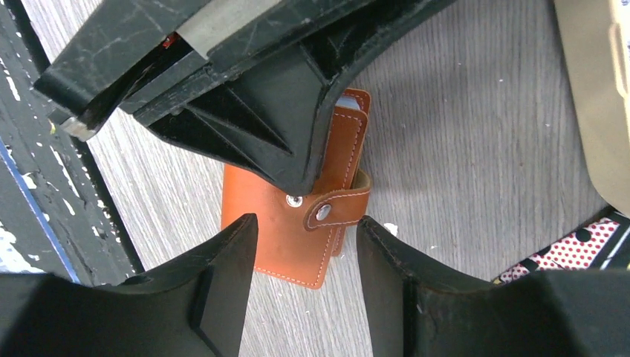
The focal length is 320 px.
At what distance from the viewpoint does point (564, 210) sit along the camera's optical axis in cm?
17.0

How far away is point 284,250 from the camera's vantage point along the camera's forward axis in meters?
0.18

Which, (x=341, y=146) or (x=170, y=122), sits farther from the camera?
(x=341, y=146)

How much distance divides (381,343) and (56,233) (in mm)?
271

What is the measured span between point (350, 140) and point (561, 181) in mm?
114

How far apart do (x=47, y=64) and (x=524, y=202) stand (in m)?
0.29

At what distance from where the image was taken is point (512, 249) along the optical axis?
0.603 feet

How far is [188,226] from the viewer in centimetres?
22.4

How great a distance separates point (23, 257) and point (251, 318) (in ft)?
0.66

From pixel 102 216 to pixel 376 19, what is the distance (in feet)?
0.80

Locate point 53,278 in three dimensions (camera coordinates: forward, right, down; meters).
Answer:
(0.036, -0.029, 0.011)

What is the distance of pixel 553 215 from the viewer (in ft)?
0.56

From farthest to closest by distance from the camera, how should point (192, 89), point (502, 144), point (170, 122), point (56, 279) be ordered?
point (502, 144)
point (170, 122)
point (192, 89)
point (56, 279)

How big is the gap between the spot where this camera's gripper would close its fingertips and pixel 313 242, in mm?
28

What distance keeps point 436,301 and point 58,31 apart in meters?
0.24

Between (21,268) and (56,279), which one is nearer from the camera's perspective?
(56,279)

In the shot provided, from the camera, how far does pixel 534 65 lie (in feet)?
0.48

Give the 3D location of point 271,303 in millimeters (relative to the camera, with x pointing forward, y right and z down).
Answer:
(237, -29, 89)

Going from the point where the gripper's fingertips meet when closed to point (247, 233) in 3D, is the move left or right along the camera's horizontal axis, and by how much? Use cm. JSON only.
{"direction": "left", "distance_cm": 2.2}

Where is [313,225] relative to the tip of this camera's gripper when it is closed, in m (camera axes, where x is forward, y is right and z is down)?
(0.009, 0.004, 0.003)

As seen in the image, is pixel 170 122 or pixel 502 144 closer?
pixel 170 122

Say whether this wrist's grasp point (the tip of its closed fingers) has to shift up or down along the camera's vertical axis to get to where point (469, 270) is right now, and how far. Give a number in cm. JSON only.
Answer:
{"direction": "down", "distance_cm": 3.5}

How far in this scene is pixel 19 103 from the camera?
8.29 inches

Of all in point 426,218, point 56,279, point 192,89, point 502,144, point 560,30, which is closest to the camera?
point 56,279

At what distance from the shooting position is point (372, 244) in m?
0.11

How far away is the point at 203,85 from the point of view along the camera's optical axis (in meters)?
0.08

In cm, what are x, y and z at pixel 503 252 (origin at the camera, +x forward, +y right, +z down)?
(18.6, 11.2, 4.1)
